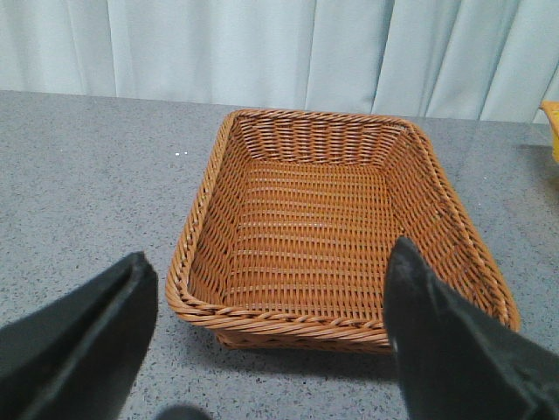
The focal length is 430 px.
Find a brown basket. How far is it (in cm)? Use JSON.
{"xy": [307, 199], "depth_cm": 48.6}
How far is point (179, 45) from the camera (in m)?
0.67
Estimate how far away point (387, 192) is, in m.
0.50
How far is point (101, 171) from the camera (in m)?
0.53
